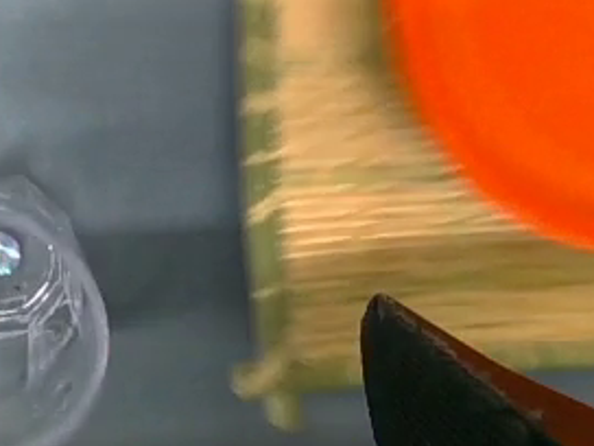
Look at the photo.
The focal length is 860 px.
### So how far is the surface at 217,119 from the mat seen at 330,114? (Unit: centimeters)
3.3 centimeters

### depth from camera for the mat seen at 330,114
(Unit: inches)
10.1 inches

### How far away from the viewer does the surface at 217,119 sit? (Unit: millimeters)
254 millimeters

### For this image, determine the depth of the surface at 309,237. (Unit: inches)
10.3 inches

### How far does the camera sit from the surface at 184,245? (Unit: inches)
10.3 inches

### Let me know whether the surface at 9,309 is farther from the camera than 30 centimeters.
no

